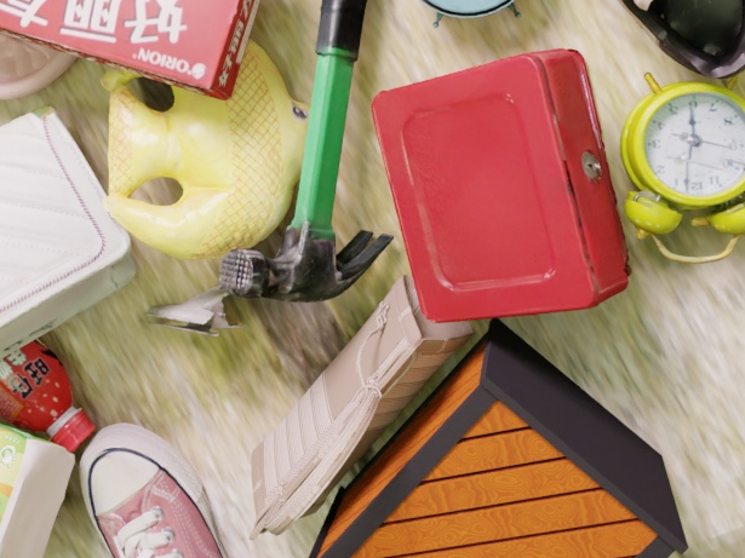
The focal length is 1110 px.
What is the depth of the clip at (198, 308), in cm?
79.3
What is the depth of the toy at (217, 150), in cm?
75.9
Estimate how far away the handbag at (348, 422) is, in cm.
69.7
